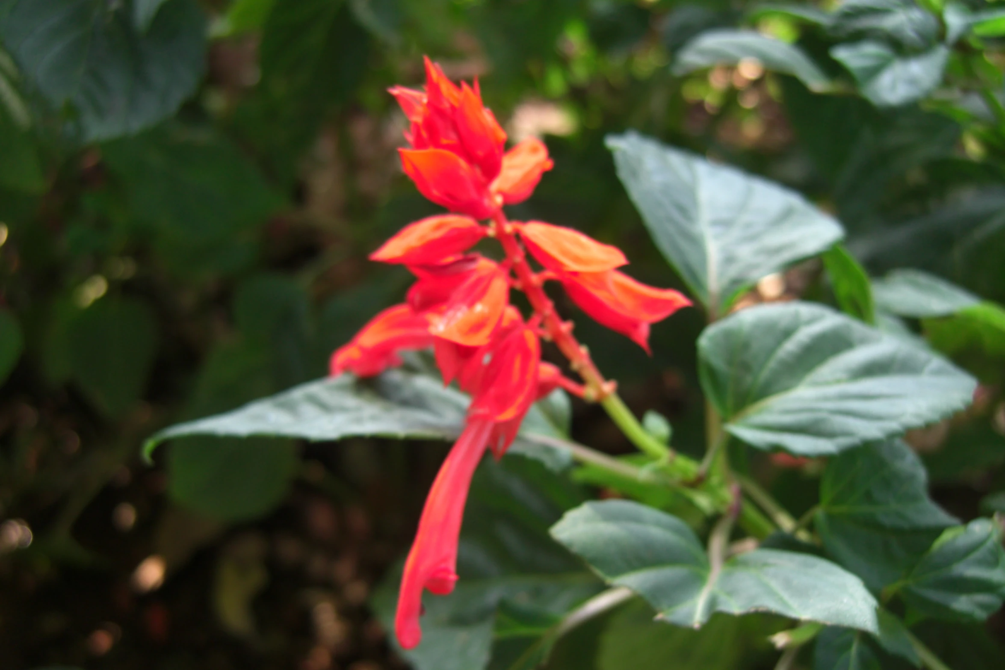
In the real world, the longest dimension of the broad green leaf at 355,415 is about 8 centimeters.
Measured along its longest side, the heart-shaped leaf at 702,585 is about 5 centimeters.
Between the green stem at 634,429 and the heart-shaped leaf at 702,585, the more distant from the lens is the green stem.
